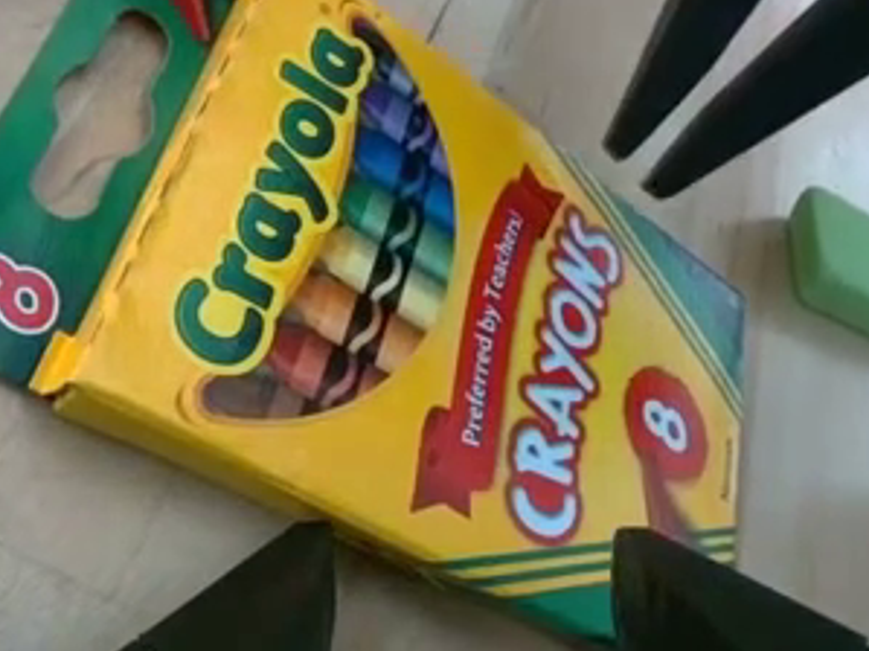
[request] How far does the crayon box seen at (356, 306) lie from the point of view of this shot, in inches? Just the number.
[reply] 4.4
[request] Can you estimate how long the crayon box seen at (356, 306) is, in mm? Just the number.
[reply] 112
